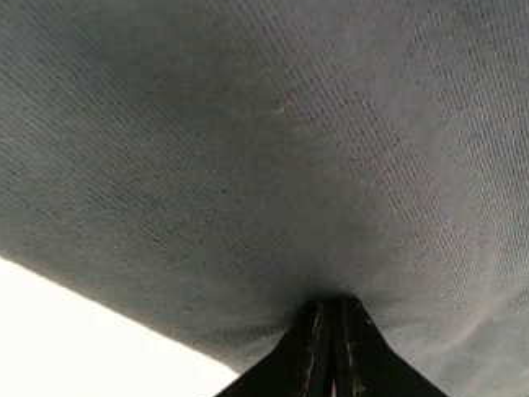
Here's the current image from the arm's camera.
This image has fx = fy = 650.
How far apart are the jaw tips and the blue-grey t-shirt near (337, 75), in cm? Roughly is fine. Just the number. 6
